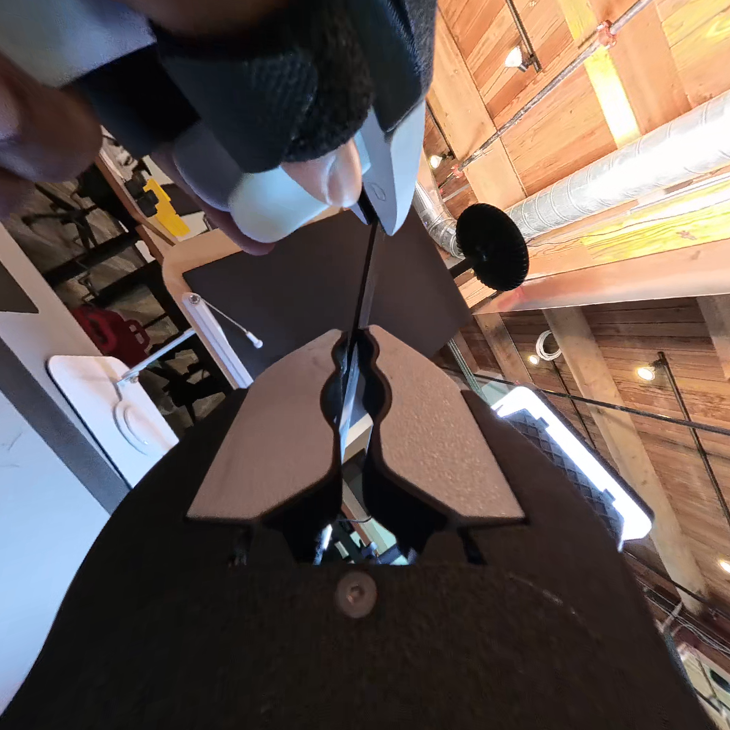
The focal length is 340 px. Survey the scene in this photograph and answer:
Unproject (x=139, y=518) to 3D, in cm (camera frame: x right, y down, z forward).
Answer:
(-4.2, 2.8, 6.3)

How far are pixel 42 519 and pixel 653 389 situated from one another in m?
4.014

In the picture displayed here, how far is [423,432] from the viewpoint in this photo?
82mm

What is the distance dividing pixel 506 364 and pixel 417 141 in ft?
16.069

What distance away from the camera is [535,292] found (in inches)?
102.24

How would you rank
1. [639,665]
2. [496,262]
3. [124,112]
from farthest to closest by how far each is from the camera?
[496,262]
[124,112]
[639,665]

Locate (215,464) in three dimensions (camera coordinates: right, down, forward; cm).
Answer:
(-3.2, 2.1, 7.4)

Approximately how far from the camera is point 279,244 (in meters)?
0.477

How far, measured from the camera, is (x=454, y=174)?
289.7cm

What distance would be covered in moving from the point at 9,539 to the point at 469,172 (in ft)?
11.292

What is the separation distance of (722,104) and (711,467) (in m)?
3.144

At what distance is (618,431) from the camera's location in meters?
3.525

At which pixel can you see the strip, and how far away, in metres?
[366,274], 0.139 metres

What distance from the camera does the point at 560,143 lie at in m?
2.550

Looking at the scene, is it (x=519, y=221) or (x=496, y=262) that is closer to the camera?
(x=496, y=262)

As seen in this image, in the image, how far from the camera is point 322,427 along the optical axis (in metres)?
0.083

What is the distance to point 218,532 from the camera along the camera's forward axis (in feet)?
0.202

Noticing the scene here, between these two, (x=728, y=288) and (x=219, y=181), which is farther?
(x=728, y=288)
